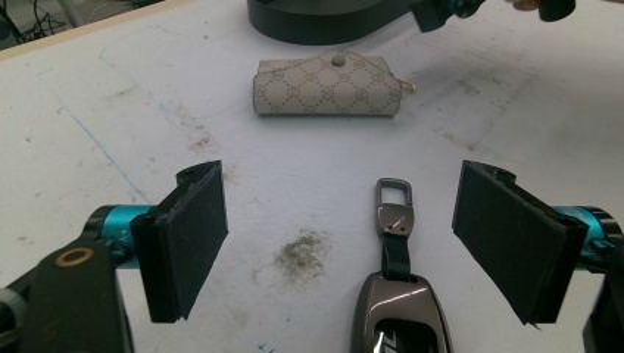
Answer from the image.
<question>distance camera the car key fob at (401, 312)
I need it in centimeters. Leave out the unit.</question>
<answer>13.6</answer>
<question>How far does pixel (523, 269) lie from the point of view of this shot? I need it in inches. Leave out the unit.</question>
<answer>3.0</answer>
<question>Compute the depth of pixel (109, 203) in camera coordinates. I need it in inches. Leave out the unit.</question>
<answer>7.6</answer>
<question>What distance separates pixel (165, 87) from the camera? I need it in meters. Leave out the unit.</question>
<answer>0.271</answer>
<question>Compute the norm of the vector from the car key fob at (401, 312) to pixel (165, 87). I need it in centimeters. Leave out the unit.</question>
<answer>25.0</answer>
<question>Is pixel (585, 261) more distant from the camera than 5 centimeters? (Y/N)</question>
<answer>Y.</answer>
